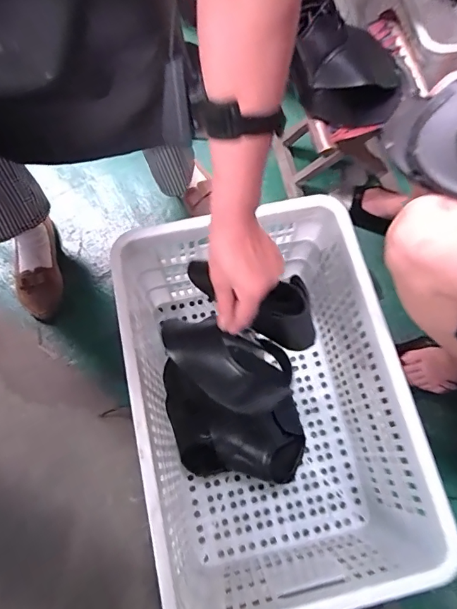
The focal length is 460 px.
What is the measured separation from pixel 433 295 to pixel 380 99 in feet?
1.36

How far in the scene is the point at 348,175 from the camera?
1010 mm

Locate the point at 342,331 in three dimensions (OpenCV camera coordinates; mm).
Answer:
(191, 46, 763)

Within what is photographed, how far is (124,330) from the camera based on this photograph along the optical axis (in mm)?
621

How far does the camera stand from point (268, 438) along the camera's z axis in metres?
0.77

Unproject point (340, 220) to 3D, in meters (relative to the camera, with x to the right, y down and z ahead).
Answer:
(0.165, -0.125, 0.671)

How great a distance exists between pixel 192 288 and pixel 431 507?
0.54m

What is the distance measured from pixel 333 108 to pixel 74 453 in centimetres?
76.7

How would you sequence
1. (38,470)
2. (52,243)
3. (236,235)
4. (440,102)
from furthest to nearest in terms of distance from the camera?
(52,243) > (38,470) > (440,102) > (236,235)

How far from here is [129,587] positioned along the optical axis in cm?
78.9

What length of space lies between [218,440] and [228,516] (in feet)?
0.50

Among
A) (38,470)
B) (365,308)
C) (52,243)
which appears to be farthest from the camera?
(52,243)

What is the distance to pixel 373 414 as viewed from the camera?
0.71m

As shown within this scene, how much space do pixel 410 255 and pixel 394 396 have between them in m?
0.21

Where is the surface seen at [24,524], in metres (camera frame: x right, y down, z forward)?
(-0.353, 0.380, 0.798)

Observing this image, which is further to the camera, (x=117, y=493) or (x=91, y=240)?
(x=91, y=240)

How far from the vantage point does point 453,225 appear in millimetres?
475

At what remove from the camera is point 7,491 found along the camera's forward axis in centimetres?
81.6

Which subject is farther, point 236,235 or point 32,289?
point 32,289

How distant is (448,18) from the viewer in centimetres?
109.9

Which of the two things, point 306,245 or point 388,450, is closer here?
point 388,450

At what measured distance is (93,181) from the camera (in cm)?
100.9

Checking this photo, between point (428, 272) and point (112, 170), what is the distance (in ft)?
2.44
